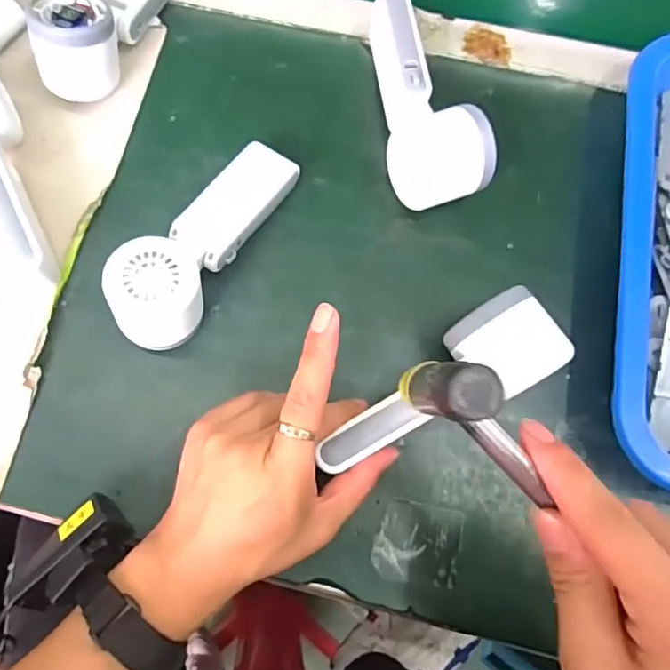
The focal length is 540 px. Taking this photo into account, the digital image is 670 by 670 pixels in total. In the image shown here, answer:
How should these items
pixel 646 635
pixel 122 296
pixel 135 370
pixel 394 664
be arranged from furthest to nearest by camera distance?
pixel 394 664, pixel 135 370, pixel 122 296, pixel 646 635

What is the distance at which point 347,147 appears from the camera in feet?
1.37

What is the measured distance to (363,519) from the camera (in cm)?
33.8

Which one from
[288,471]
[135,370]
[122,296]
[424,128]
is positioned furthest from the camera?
[424,128]

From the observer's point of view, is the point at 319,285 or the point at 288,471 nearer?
the point at 288,471

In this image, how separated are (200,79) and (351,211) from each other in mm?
163

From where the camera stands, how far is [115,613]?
26.3 centimetres

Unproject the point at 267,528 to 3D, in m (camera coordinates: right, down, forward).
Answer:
(-0.035, 0.098, 0.266)

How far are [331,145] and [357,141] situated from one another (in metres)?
0.02

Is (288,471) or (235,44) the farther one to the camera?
(235,44)

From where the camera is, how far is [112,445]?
33.7 cm

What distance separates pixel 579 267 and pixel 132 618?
36.7 cm

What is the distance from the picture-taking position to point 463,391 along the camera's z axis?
211 millimetres

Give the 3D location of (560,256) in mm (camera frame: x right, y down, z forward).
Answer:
(156, -54, 412)

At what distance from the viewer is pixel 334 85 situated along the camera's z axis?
431mm

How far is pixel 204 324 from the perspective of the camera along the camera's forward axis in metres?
0.36

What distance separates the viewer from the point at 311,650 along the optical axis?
2.509ft

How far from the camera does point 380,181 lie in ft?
1.35

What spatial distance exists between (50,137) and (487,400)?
367 millimetres

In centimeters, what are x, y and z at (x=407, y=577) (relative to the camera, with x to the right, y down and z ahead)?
(4.2, 14.8, 32.9)

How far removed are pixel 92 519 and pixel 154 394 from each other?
90 mm

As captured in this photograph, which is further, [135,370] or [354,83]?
[354,83]

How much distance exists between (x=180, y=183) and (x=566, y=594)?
35.1 centimetres
